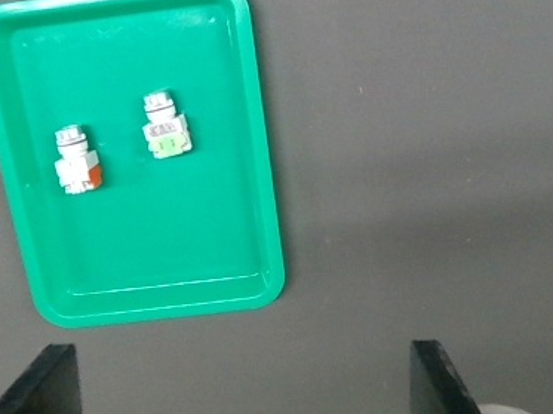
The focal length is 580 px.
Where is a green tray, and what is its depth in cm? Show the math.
Pixel: (175, 238)
Opposite edges: (2, 172), (265, 137)
Size in the image = sqrt((265 - 2)^2 + (172 - 137)^2) = 265 px
Physical size: about 26.3 cm
Depth = focal length * physical size / size in the image = 580 * 26.3 / 265 = 57.6 cm
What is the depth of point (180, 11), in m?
0.553
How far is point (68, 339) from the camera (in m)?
0.637
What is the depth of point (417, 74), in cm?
56.6
